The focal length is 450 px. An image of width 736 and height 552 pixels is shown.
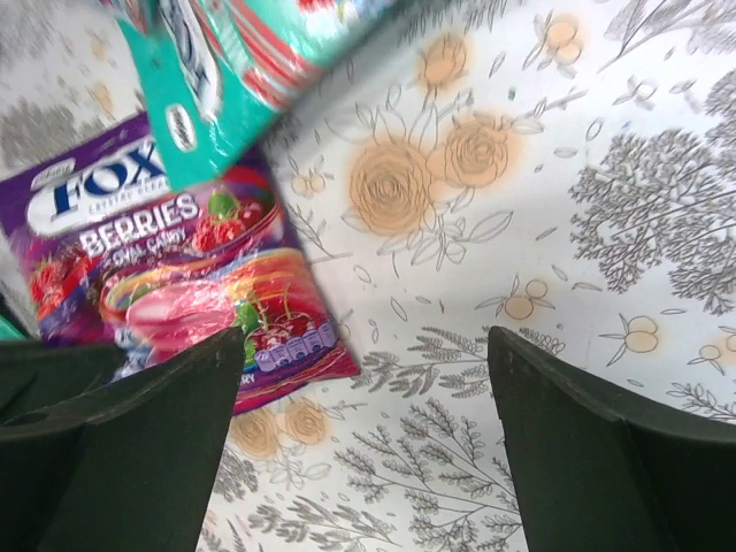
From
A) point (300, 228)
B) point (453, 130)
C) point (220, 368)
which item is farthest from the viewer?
point (300, 228)

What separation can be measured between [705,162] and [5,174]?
42.5cm

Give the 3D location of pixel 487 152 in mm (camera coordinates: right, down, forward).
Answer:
(48, -53, 184)

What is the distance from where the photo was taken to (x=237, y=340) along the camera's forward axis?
5.63 inches

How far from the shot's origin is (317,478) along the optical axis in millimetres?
264

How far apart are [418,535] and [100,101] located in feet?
1.025

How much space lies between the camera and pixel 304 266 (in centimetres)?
22.3

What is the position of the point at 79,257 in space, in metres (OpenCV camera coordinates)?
(-0.133, -0.011, 0.206)

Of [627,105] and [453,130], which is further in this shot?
[453,130]

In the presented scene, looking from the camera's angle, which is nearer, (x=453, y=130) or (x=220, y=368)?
(x=220, y=368)

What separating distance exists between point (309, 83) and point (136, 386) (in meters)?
0.143

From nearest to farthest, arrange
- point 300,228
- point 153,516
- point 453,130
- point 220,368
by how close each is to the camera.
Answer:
1. point 153,516
2. point 220,368
3. point 453,130
4. point 300,228

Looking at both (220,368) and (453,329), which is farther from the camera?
(453,329)

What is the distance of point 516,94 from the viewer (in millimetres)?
175

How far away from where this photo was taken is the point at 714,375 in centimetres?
16.7

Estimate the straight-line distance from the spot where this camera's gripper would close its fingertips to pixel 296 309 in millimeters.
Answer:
73

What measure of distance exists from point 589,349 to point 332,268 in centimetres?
12.2

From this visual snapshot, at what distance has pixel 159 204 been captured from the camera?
204 millimetres

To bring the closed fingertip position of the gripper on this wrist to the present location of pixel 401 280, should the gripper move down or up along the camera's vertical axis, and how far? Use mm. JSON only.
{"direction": "up", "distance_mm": 20}

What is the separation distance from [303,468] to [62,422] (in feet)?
0.705

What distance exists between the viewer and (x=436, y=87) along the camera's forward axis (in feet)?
0.614

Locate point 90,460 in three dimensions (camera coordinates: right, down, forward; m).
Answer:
(-0.043, 0.027, 0.068)

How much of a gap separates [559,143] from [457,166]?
0.041m

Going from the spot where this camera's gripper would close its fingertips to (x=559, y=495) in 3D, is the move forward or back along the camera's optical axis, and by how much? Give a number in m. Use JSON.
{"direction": "back", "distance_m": 0.056}

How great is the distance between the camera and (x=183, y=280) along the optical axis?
0.690ft

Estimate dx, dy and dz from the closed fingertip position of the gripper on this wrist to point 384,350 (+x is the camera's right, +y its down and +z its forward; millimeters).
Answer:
(9, 15, 76)

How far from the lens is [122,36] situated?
0.831 ft
